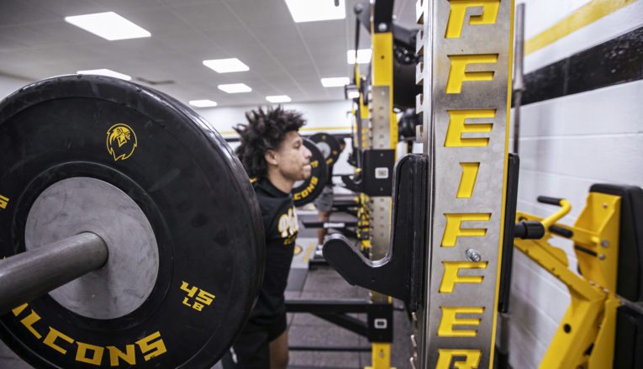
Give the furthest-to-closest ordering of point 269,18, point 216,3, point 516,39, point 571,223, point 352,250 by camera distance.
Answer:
point 269,18 > point 216,3 > point 516,39 > point 571,223 > point 352,250

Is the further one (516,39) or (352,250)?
(516,39)

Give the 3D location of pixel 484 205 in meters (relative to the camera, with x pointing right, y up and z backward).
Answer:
(0.25, -0.03, -0.44)

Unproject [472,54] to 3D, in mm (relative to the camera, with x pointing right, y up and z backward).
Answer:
(216, 186, -407)

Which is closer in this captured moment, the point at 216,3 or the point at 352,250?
the point at 352,250

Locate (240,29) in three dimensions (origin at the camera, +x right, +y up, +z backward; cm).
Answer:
(-102, 196, -361)

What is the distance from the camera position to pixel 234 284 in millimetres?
477

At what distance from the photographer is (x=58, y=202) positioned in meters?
0.54

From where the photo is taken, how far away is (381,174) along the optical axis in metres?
1.71

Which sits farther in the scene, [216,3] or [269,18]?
[269,18]

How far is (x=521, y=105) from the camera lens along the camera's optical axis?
1.72 metres

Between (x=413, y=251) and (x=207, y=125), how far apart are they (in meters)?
0.40

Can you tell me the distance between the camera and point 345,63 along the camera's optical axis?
5.35m

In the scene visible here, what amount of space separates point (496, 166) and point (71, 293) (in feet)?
2.59

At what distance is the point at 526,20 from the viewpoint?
5.40ft

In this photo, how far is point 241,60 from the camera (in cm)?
496

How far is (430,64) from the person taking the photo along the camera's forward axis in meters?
0.43

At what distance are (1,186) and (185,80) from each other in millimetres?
6335

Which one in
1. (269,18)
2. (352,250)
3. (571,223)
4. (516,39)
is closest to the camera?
(352,250)

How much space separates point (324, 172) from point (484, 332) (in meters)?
2.96

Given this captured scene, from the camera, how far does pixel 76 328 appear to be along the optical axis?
0.55m

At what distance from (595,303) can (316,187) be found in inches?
107

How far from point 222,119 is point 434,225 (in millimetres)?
10399
